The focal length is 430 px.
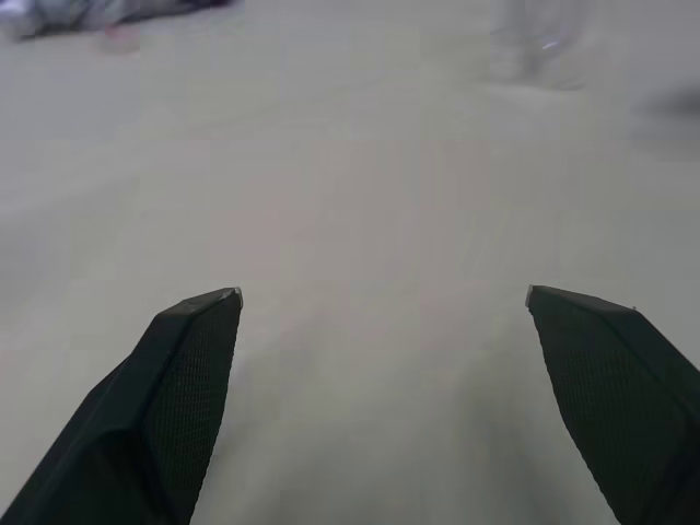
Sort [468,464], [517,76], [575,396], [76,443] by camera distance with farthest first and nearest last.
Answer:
1. [517,76]
2. [468,464]
3. [575,396]
4. [76,443]

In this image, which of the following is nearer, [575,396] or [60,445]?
[60,445]

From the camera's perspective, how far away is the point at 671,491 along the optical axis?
0.195ft

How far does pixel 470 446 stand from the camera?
11.0cm

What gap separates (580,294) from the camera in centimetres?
9.3

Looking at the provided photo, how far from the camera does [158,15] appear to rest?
0.451 meters

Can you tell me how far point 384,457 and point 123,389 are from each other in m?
0.072

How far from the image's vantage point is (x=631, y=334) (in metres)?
0.070

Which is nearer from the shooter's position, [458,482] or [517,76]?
[458,482]

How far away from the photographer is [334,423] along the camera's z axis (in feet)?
0.372

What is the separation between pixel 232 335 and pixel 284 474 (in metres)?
0.035

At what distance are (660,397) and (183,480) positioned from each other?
72 mm

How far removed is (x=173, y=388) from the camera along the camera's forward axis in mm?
65

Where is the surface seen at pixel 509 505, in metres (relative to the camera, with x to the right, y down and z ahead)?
(0.035, 0.054, 0.096)

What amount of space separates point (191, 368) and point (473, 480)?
0.240ft

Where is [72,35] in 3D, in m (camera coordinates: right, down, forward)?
(-0.259, -0.213, 0.398)

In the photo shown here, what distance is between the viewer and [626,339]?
69mm

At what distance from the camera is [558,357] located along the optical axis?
0.088m

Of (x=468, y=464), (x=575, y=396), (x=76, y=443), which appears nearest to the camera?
(x=76, y=443)

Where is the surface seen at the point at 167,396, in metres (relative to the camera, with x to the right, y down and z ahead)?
(-0.027, 0.019, 0.063)

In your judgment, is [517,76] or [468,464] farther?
[517,76]

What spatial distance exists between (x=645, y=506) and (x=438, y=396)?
62 millimetres
